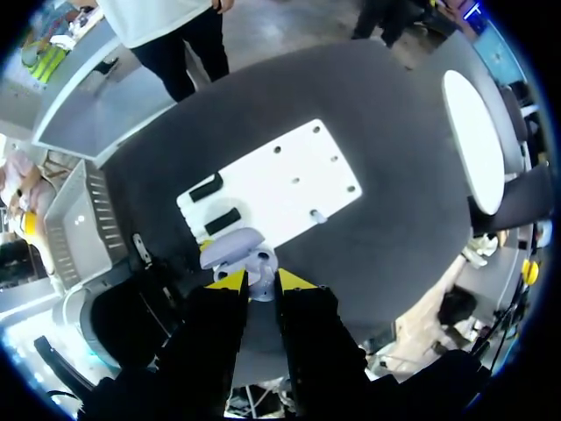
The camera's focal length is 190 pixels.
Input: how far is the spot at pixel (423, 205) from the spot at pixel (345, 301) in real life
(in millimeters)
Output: The spot at pixel (423, 205) lies at a distance from the spot at pixel (345, 301) of about 270 millimeters.
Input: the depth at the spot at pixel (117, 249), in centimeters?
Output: Seen from the camera, the spot at pixel (117, 249) lies at a depth of 27.7 centimeters.
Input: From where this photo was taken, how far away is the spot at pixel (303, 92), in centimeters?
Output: Looking through the camera, the spot at pixel (303, 92) is about 31.1 centimeters away.
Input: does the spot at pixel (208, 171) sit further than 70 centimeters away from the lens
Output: No.
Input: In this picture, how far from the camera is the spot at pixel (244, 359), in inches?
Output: Seen from the camera, the spot at pixel (244, 359) lies at a depth of 12.1 inches.
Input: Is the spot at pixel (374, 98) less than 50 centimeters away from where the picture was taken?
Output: Yes.
